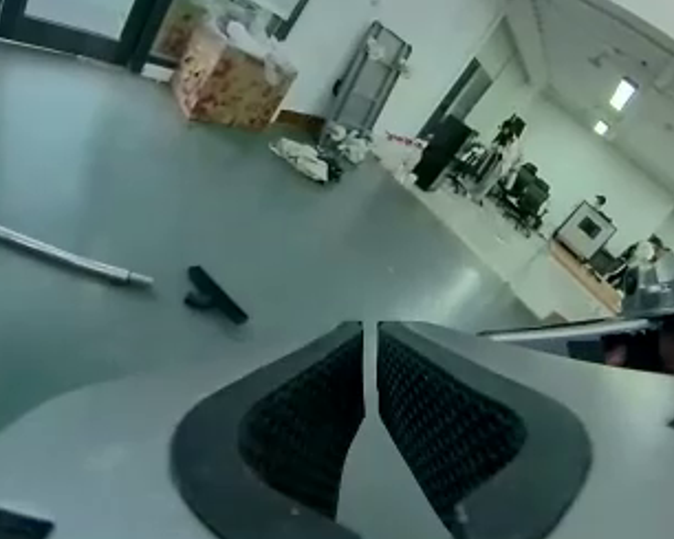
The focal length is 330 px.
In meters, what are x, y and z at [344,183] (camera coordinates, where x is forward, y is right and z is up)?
(2.344, 0.052, 0.611)

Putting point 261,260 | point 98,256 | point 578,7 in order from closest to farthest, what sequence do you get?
point 98,256, point 261,260, point 578,7

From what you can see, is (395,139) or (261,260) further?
(395,139)

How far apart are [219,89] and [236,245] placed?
1008 millimetres

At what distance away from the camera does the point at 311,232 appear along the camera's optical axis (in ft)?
5.488

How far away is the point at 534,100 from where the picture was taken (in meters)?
6.003

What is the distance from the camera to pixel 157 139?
142.2 centimetres

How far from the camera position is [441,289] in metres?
2.021

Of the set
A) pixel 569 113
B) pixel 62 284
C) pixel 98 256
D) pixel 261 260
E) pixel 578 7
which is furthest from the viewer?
pixel 569 113

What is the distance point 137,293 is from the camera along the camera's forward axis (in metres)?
0.930

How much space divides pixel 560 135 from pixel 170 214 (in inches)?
304.56

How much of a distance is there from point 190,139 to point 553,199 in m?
7.470

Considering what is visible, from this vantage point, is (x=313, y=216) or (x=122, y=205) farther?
(x=313, y=216)

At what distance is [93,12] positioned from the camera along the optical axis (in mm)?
1213

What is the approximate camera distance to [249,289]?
1.201 m

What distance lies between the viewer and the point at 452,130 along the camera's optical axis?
3.920 meters

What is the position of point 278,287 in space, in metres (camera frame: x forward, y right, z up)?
(1.287, -0.219, -0.070)

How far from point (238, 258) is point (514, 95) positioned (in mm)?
7292

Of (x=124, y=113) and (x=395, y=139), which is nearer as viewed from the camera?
(x=124, y=113)

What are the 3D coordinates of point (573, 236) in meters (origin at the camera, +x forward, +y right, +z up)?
(2.765, 2.243, 0.197)

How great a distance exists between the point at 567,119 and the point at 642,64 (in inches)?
151.74

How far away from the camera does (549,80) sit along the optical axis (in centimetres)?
523.9

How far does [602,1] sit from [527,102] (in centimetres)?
521.6
